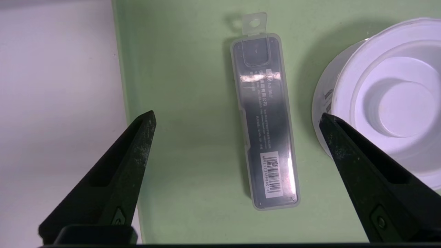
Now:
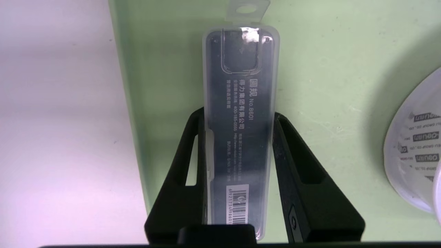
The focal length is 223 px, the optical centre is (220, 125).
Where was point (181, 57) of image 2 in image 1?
[162, 61]
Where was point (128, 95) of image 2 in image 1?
[124, 92]
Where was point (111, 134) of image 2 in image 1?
[110, 123]
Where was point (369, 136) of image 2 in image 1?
[304, 110]
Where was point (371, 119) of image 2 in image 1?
[301, 96]
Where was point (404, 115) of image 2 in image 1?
[323, 90]
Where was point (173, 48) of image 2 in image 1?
[157, 56]
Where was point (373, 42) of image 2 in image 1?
[290, 43]
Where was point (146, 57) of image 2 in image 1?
[138, 63]
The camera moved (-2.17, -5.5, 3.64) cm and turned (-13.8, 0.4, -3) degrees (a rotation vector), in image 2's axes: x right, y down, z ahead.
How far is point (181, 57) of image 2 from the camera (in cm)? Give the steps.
Same point in image 1: (162, 61)
Lens distortion: small
With the camera's turn undone = (162, 61) rotated by (13.8, -0.4, 3) degrees = (159, -6)
Disparity in y = -6 − 57 = -63 px
Pixels from centre = -6 − 125 = -131 px
Depth = (focal length × move down − pixels from centre × move ahead) / disparity = (223 × (-5.5) − (-131) × 3.64) / (-63) = (-1226.5 − (-476.84)) / (-63) = -749.66 / (-63) = 11.9 cm
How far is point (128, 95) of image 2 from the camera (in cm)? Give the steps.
Same point in image 1: (124, 92)
Lens distortion: small
With the camera's turn undone = (124, 92) rotated by (13.8, -0.4, 3) degrees = (119, 28)
Disparity in y = 28 − 95 = -67 px
Pixels from centre = 28 − 125 = -97 px
Depth = (focal length × move down − pixels from centre × move ahead) / disparity = (223 × (-5.5) − (-97) × 3.64) / (-67) = (-1226.5 − (-353.08)) / (-67) = -873.42 / (-67) = 13.0 cm
